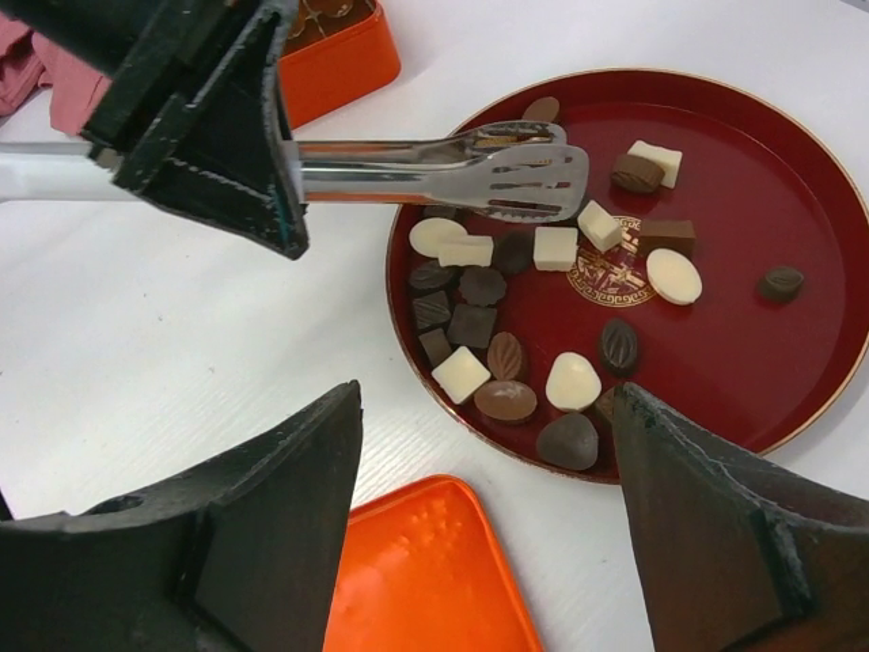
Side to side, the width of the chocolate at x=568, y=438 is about 34 mm.
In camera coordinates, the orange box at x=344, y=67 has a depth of 462 mm.
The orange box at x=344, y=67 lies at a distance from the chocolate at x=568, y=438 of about 339 mm.
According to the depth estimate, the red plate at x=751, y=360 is 348 mm from the camera.
